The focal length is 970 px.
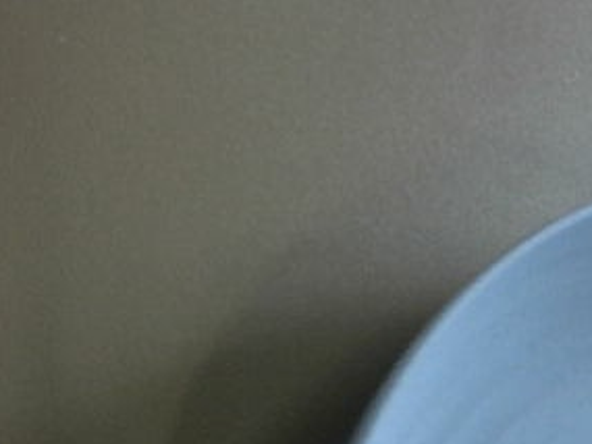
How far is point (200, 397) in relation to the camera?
178 mm

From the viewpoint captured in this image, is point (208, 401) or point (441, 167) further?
point (441, 167)

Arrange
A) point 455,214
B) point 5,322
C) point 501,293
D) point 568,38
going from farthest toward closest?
1. point 568,38
2. point 455,214
3. point 501,293
4. point 5,322

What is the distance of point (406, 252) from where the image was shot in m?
0.207

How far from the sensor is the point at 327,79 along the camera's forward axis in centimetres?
20.6

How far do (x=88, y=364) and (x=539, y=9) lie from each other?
137mm

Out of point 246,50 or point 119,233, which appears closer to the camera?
point 119,233

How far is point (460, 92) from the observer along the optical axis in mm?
221

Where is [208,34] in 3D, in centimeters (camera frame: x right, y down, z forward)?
(-1.7, -3.7, 19.5)

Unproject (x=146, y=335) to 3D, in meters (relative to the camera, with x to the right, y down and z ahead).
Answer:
(-0.028, 0.021, 0.176)

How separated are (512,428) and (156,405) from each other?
7.7cm

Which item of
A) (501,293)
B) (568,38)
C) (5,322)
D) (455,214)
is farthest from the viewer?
(568,38)

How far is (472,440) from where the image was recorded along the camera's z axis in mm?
196

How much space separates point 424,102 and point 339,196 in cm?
3.1

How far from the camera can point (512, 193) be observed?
22.3 centimetres

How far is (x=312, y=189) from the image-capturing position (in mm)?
199

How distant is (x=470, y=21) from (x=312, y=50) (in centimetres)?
4.2

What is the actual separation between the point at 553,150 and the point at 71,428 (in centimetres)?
12.9

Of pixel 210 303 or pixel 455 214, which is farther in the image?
pixel 455 214

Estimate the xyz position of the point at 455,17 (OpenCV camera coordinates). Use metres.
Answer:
(0.035, -0.045, 0.225)

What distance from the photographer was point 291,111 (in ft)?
0.659

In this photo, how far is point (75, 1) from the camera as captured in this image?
18.3 cm

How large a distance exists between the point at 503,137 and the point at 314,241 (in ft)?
0.183
